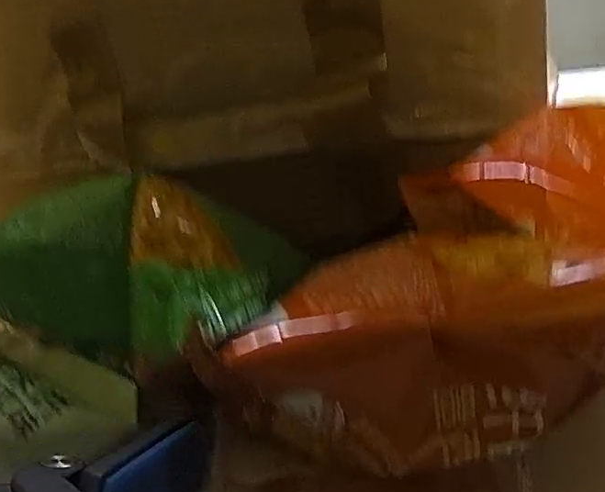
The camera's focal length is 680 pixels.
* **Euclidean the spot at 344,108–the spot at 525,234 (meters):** 0.098
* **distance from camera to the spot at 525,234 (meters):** 0.182
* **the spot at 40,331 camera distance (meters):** 0.218
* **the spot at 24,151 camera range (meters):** 0.298
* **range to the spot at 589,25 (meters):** 1.515
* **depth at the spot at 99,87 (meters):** 0.269
